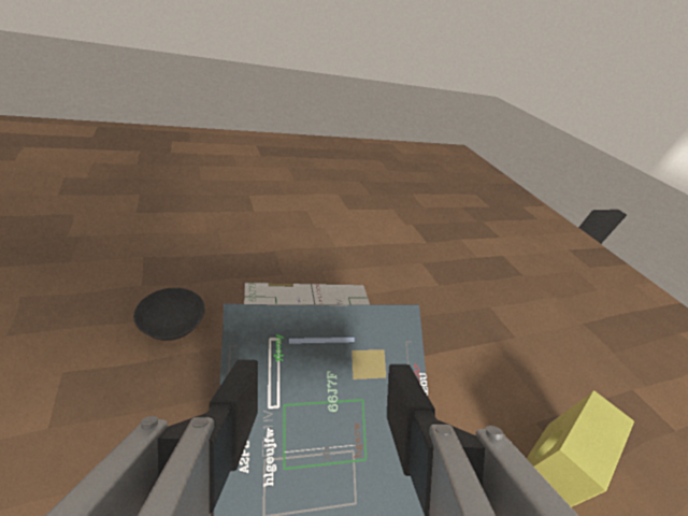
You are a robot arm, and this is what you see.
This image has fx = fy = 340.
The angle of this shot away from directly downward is 52 degrees.
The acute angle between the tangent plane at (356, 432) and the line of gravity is 56 degrees.
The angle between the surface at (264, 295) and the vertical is 90 degrees.
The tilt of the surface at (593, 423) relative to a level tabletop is 0 degrees.
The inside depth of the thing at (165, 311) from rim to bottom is 0.3 inches.
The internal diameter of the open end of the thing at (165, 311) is 2.0 inches.
